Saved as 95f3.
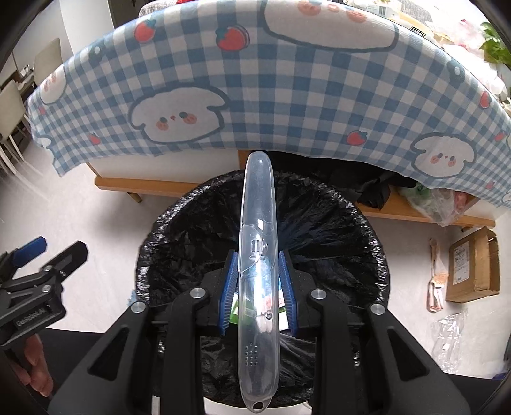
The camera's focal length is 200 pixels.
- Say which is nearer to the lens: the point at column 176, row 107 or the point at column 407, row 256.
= point at column 176, row 107
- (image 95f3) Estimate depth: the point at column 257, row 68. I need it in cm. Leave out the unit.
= 13.3
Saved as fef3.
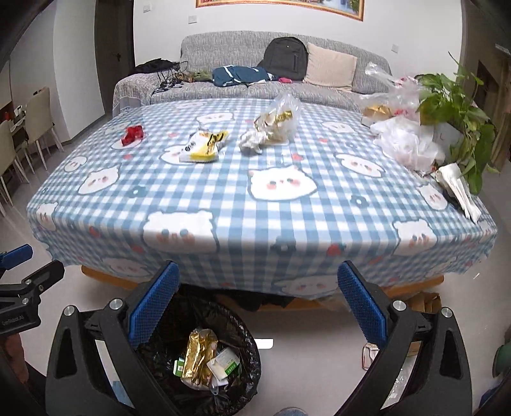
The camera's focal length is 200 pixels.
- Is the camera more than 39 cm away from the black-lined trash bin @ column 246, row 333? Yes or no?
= No
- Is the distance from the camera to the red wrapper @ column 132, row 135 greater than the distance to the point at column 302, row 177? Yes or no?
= Yes
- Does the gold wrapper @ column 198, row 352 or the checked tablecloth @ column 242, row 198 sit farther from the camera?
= gold wrapper
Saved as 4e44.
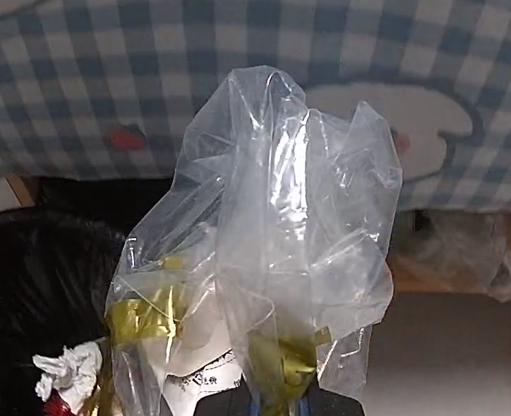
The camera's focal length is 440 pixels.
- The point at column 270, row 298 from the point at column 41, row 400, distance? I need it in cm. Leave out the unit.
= 40.2
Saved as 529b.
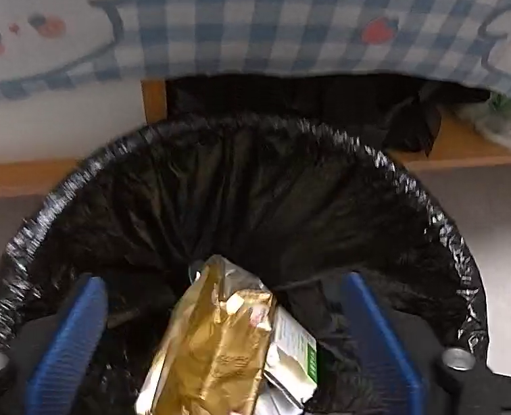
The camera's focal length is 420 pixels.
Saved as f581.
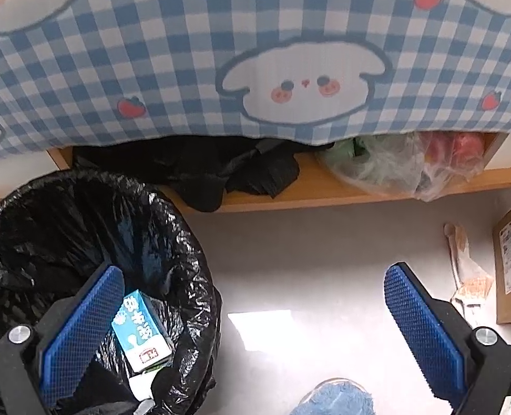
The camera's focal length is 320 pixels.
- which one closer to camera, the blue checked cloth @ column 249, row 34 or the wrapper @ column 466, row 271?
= blue checked cloth
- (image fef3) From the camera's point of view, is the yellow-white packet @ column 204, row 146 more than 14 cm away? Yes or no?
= Yes
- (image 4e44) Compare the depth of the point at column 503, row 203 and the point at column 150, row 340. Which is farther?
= point at column 503, row 203
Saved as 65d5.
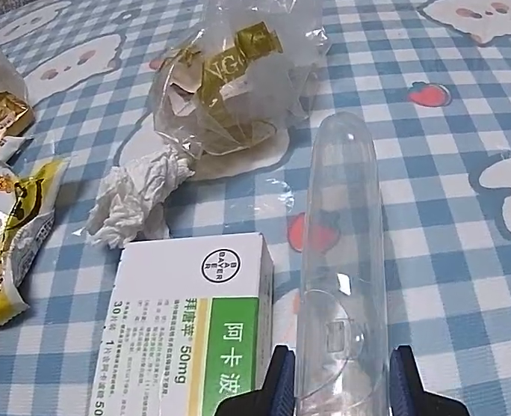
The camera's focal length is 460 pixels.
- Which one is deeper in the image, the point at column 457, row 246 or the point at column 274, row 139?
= point at column 274, row 139
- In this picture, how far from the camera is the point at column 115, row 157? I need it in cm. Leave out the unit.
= 26.4
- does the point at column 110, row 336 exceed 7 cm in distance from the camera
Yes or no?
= Yes
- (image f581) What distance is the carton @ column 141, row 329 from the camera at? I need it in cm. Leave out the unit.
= 41.8
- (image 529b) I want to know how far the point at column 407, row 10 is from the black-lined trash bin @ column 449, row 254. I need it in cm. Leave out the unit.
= 14.8
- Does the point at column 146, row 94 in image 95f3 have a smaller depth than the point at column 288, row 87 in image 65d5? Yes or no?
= Yes
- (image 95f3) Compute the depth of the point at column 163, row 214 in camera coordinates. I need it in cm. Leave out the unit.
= 21.9
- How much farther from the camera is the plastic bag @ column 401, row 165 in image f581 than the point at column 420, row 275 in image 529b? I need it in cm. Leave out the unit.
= 6.1
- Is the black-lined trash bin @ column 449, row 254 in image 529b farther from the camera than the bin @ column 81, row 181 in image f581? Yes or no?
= No
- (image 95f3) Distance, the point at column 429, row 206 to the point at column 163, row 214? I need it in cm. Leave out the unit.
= 46.0
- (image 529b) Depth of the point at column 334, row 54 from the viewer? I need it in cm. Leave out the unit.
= 23.6
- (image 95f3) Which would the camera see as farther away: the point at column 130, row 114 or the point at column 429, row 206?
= point at column 429, row 206
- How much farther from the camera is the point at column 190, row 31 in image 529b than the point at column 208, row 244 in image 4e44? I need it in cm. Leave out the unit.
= 8.7
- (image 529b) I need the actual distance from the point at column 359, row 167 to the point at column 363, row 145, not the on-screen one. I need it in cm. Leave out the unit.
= 1.5
